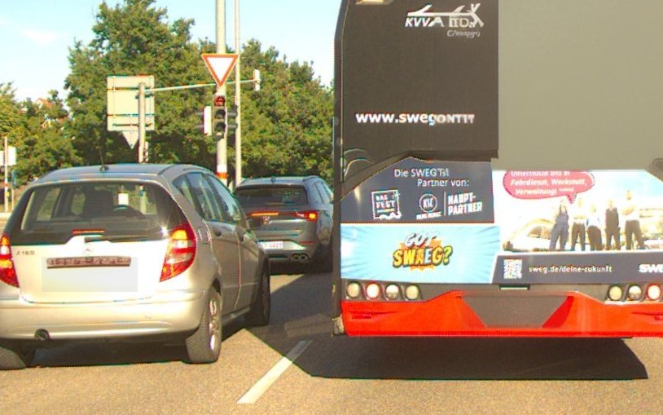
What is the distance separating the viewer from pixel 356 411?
8666mm

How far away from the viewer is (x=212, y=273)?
10.9m

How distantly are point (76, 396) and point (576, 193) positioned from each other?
3.78 meters

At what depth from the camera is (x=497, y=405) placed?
8655 mm

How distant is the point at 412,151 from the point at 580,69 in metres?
1.28

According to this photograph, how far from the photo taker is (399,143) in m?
9.13

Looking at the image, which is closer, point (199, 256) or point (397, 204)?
point (397, 204)

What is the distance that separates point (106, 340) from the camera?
35.6 ft

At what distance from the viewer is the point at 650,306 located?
29.3 ft

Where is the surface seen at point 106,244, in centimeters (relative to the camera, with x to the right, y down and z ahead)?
(-174, 27, 1067)

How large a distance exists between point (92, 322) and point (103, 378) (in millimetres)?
443

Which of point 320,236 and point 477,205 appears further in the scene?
point 320,236

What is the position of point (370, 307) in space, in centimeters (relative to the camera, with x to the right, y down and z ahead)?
(27, 66, 914)

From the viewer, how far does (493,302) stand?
908 cm

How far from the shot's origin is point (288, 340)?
1225 cm

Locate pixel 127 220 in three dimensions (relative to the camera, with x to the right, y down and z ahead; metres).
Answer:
(-1.58, 0.09, 10.66)

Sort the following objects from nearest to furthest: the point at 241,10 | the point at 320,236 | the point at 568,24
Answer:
1. the point at 568,24
2. the point at 320,236
3. the point at 241,10

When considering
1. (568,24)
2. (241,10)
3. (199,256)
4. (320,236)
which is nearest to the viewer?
(568,24)

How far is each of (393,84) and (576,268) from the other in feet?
5.70

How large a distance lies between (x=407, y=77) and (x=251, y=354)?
3497mm

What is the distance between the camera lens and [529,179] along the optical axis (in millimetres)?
9157

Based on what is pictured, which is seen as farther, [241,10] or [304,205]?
[241,10]

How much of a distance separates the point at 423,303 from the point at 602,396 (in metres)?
1.38
